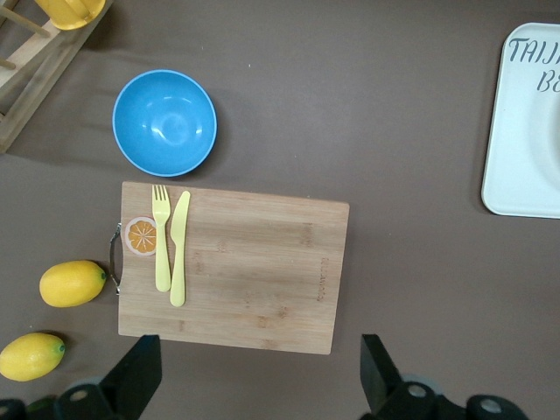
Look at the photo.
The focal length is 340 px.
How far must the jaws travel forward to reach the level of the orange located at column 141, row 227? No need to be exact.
Approximately 32 cm
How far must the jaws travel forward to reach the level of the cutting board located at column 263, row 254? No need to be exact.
Approximately 33 cm
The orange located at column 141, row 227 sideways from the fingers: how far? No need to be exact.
19 cm to the left
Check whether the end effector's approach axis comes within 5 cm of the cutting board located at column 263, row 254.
Yes
